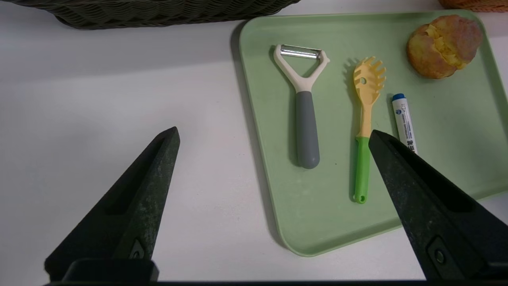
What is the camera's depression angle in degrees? 73
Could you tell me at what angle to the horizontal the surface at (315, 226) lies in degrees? 0
